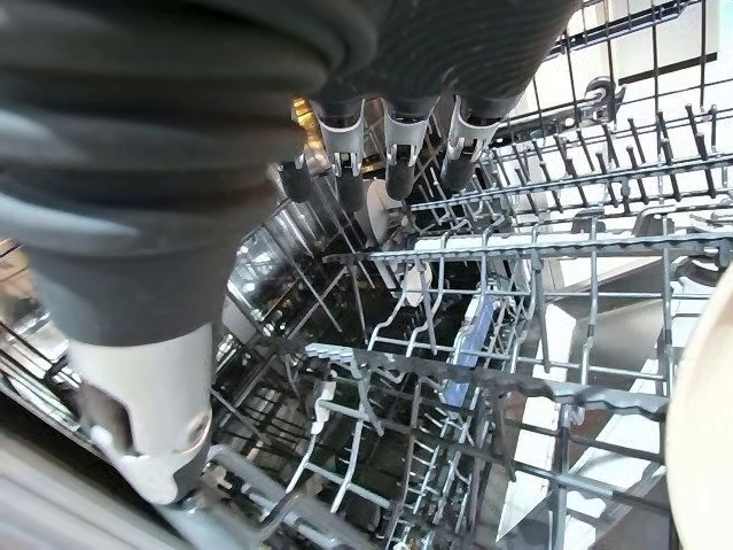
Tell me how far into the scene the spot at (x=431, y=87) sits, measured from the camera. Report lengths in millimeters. ~90 millimeters
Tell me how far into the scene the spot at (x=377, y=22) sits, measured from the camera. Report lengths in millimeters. ~66 millimeters
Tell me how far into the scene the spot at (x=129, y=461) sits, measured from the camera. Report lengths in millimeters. ~68 millimeters
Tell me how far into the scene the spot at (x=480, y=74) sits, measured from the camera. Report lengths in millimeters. ~86 millimeters
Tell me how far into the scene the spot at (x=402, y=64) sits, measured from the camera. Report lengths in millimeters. ~80 millimeters
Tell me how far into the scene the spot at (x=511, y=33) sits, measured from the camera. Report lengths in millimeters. ~76 millimeters
